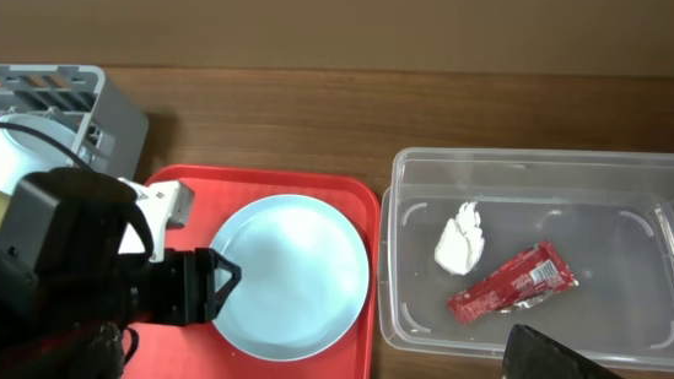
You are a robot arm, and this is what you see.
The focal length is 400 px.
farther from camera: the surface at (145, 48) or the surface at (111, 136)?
The surface at (145, 48) lies farther out.
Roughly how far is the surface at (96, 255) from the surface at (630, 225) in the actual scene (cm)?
I'd say 52.8 cm.
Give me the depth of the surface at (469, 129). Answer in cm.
About 52.5 cm from the camera.
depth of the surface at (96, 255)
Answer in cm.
Looks like 24.5 cm.
